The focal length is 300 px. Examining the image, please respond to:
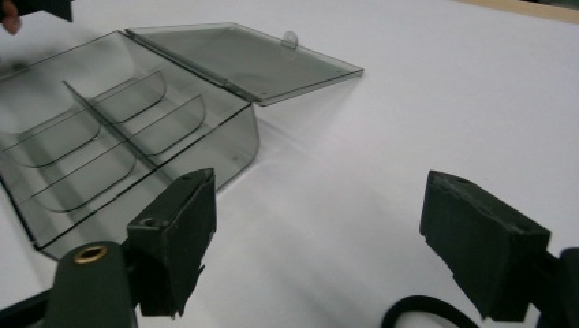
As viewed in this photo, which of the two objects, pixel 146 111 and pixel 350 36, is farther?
pixel 350 36

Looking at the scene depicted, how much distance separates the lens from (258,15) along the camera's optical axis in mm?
369

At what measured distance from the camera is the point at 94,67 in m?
0.261

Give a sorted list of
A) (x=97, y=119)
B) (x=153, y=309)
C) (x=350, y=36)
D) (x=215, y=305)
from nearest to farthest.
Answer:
(x=153, y=309) < (x=215, y=305) < (x=97, y=119) < (x=350, y=36)

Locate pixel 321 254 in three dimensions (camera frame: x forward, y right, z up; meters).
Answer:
(0.157, 0.017, -0.048)

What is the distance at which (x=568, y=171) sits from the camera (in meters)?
0.176

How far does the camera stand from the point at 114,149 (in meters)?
0.221

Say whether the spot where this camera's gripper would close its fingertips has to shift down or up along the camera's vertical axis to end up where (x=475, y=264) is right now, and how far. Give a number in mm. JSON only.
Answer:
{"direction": "down", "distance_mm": 18}

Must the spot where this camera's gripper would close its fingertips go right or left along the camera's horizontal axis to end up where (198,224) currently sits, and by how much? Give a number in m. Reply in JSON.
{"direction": "left", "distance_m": 0.033}

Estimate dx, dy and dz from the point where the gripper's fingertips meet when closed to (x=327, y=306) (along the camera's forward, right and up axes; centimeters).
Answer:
(2.8, 0.9, -6.1)

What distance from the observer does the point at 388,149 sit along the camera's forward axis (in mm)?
202

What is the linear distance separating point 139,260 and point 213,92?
151 millimetres

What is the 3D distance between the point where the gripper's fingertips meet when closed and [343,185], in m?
0.078

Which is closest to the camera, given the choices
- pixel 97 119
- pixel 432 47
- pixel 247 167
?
pixel 247 167

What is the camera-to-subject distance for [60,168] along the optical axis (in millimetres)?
214

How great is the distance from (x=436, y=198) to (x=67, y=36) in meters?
0.476

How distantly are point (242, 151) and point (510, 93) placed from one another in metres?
0.210

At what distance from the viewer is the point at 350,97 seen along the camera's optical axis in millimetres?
243

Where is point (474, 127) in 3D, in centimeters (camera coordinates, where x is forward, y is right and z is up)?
(20.7, 13.0, 2.5)

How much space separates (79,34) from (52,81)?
0.188 m

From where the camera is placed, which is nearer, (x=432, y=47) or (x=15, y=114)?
(x=15, y=114)

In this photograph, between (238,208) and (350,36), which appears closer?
(238,208)

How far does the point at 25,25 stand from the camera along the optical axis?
420 mm

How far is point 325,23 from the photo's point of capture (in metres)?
0.336

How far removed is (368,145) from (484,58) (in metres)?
0.155

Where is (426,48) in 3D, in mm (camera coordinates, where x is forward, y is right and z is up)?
(282, 131, 110)

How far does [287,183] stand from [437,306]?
0.103m
